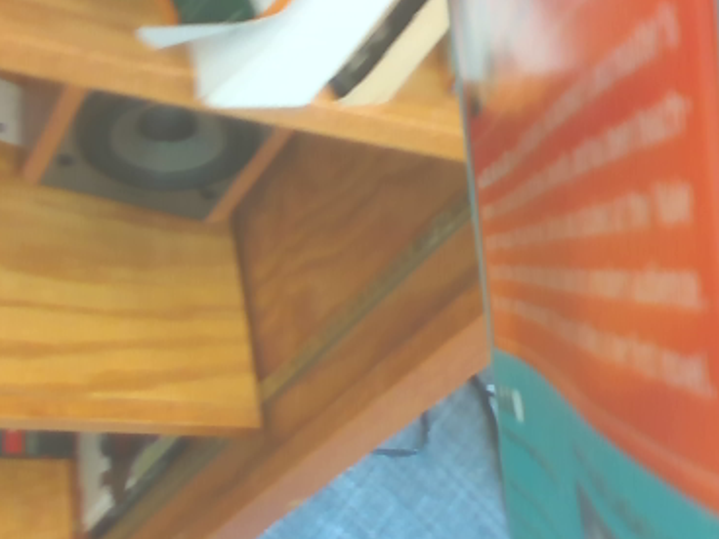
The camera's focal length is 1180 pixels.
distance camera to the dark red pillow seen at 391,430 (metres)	Not found
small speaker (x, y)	155,151
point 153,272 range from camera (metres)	0.819
